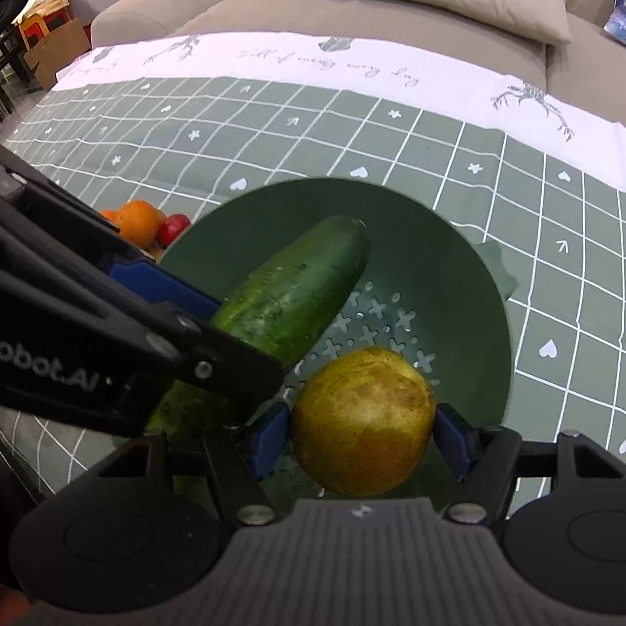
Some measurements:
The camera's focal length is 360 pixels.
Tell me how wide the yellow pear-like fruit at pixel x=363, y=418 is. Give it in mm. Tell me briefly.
roughly 57 mm

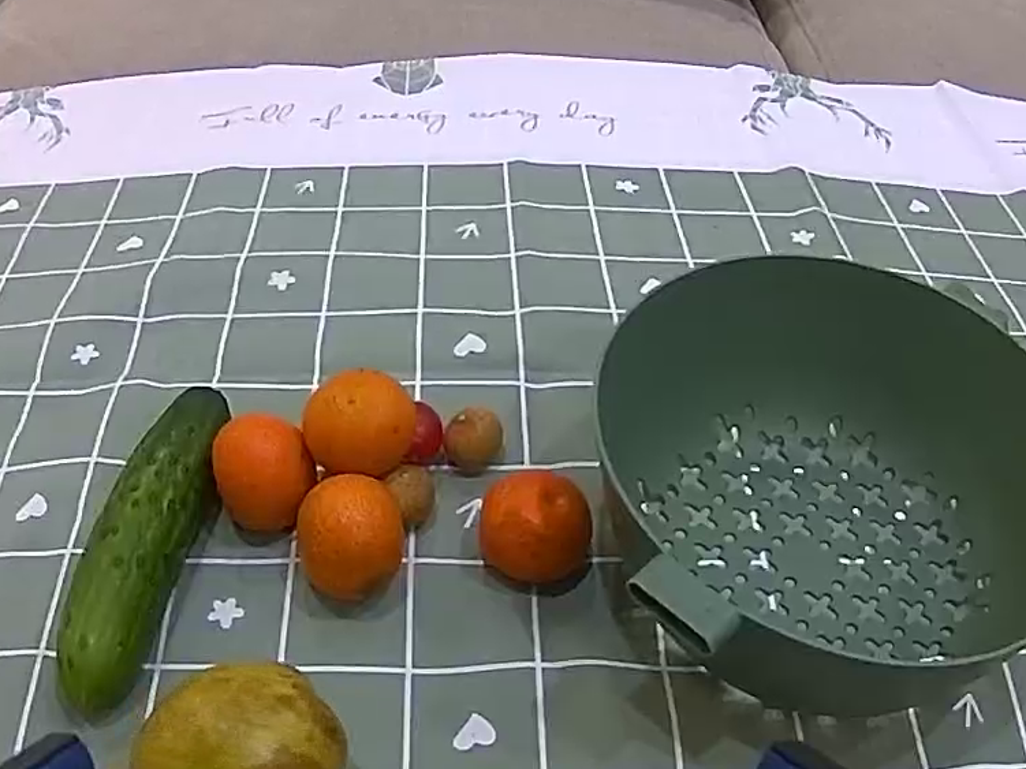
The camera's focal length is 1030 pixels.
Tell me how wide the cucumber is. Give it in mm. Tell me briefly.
roughly 36 mm

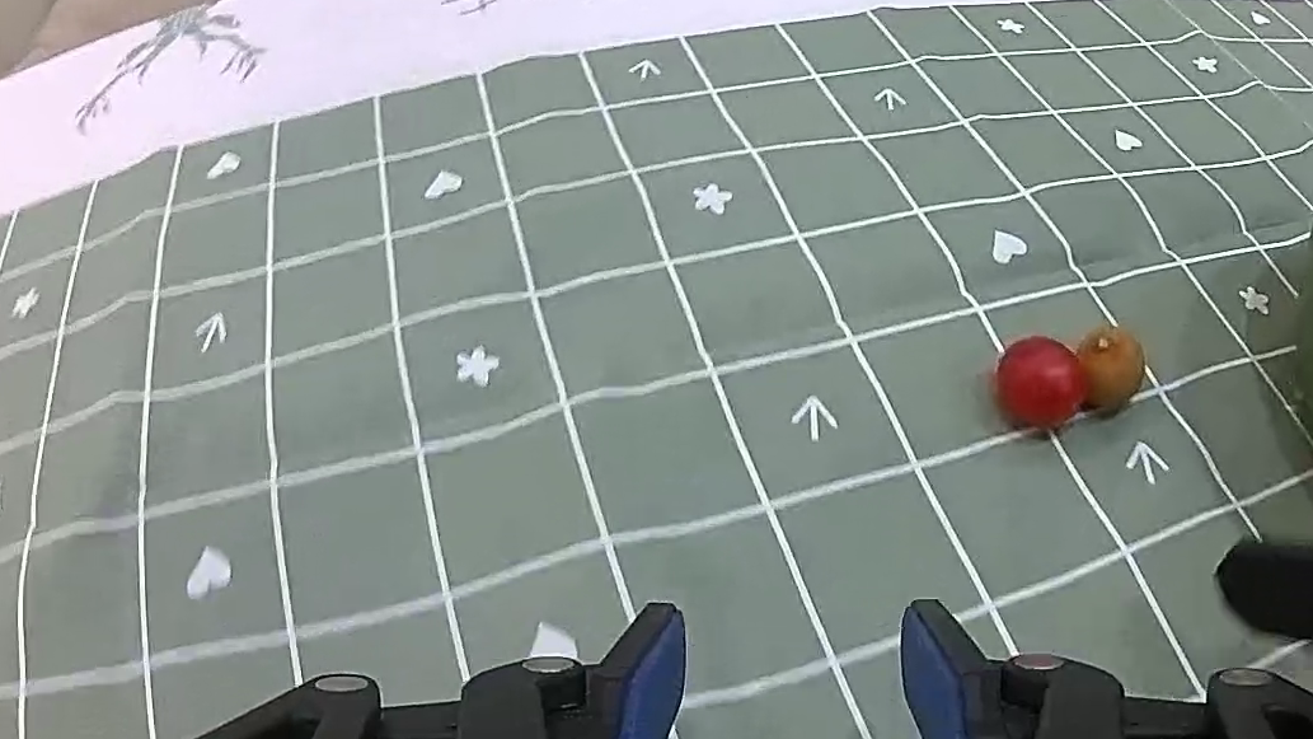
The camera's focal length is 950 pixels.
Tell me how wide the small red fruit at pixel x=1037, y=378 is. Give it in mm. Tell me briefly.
roughly 30 mm

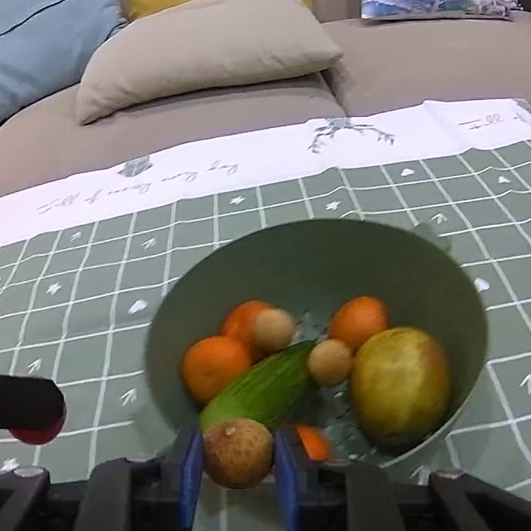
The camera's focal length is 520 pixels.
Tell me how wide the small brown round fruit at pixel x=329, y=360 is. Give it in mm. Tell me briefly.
roughly 26 mm

